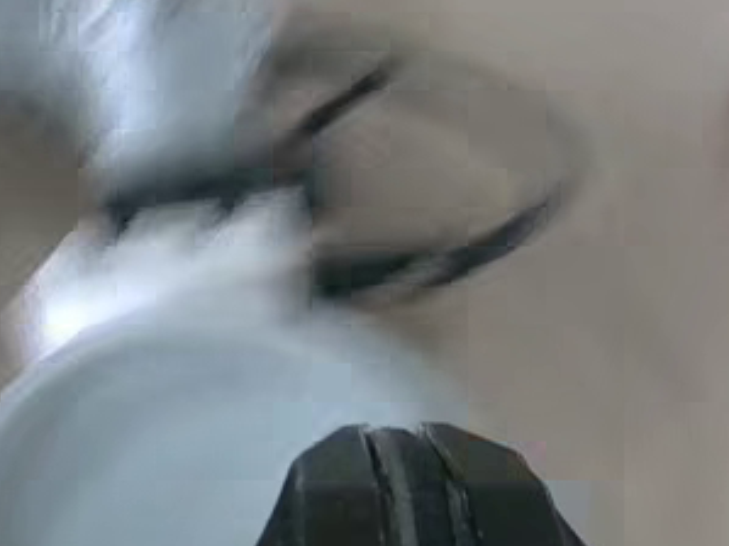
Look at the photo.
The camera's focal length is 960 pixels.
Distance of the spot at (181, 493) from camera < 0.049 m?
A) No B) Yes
A
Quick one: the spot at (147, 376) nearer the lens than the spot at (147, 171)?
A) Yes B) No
A
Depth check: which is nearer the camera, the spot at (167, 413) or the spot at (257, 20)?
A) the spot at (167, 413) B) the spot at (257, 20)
A
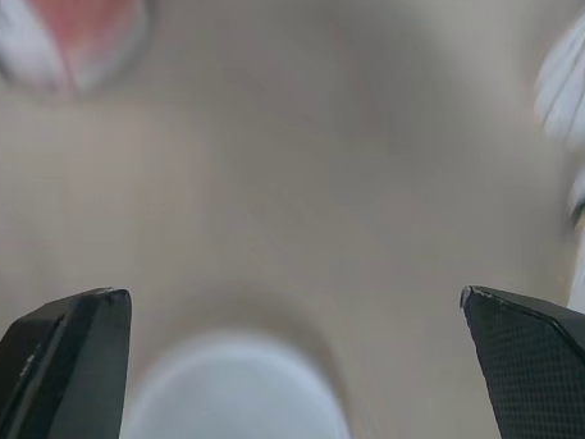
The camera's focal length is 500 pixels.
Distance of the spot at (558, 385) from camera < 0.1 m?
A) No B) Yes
B
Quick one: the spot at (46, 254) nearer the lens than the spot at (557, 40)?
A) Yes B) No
A
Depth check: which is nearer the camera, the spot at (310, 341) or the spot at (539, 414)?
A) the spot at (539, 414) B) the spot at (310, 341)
A
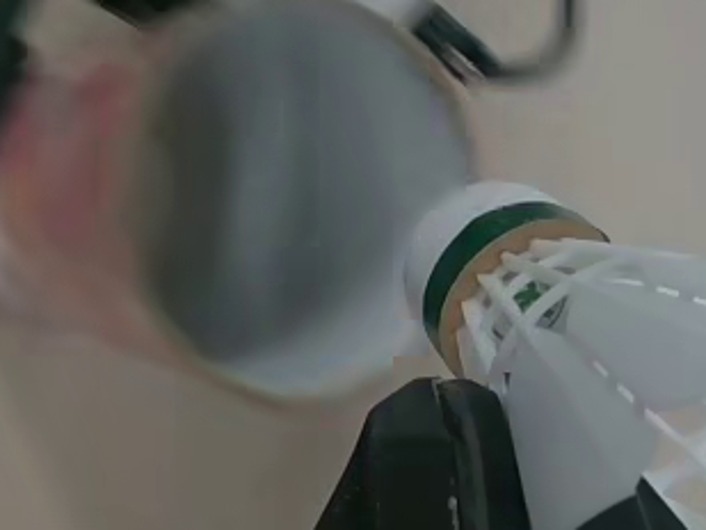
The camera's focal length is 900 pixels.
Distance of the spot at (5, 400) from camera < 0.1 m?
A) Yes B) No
B
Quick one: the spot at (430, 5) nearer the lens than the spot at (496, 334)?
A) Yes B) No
B
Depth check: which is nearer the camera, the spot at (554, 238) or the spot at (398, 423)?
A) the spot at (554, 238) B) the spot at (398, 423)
B
